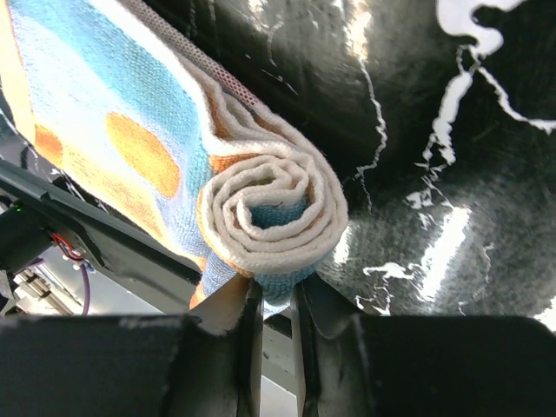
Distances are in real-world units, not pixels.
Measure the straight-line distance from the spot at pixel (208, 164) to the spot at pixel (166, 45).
39 millimetres.
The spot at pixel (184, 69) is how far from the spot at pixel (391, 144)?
69 millimetres.
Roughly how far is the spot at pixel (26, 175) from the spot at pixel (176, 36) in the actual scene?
344 millimetres.
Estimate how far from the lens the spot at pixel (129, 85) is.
126 millimetres.
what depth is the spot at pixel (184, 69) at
107 millimetres.
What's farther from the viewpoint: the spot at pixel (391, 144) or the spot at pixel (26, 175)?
The spot at pixel (26, 175).
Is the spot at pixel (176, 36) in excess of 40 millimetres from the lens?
Yes.
